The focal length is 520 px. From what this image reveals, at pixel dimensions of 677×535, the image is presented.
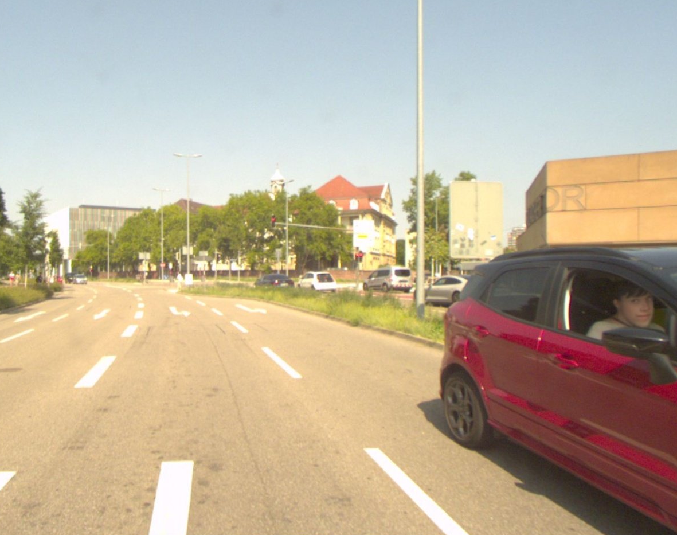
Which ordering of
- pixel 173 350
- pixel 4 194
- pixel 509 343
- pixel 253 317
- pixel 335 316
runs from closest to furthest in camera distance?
pixel 509 343, pixel 173 350, pixel 335 316, pixel 253 317, pixel 4 194

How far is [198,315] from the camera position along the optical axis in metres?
19.3

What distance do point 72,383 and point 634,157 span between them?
32525 millimetres

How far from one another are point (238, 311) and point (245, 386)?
13977mm

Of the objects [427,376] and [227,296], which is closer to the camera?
[427,376]

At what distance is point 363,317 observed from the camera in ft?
47.1

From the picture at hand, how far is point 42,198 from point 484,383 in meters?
31.5

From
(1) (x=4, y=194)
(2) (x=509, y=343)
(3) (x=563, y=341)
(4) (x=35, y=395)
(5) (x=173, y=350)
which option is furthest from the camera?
(1) (x=4, y=194)

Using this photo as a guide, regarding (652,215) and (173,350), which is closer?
(173,350)

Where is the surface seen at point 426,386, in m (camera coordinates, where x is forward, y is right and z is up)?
(7.72, 1.06, -1.65)

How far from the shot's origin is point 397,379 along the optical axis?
823 cm

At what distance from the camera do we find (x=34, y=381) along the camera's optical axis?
7.33 meters

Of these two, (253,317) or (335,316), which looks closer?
(335,316)

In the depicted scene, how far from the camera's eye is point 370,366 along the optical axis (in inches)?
364

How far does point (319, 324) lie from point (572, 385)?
501 inches

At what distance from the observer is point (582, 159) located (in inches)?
1310

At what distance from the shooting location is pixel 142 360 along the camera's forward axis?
9329 mm

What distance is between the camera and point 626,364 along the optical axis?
373 centimetres

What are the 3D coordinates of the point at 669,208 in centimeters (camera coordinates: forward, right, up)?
(3251, 1600, 296)

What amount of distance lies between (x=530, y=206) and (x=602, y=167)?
33.8ft

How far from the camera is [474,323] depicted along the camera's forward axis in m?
4.70

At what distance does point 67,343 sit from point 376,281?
28.9 meters

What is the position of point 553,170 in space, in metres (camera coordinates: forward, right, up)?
(33.58, 11.12, 5.34)
